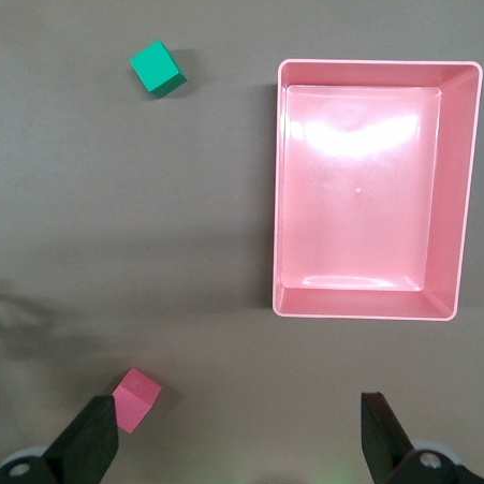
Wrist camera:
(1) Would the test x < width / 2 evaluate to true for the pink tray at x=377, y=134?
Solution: no
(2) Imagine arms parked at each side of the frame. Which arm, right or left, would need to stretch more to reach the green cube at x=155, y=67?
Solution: right
